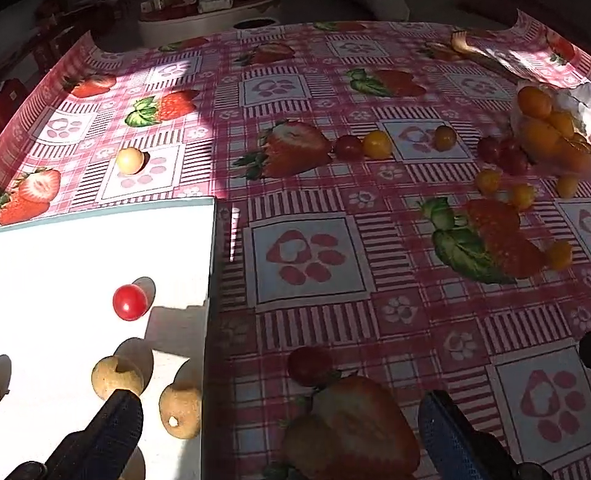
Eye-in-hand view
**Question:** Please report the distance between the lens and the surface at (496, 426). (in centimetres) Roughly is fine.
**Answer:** Approx. 16 cm.

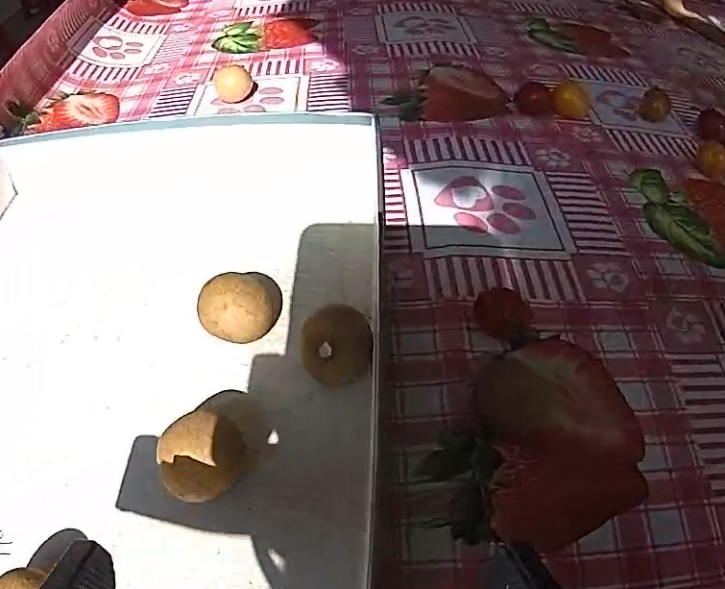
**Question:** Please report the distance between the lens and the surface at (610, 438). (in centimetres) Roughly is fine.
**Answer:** Approx. 19 cm.

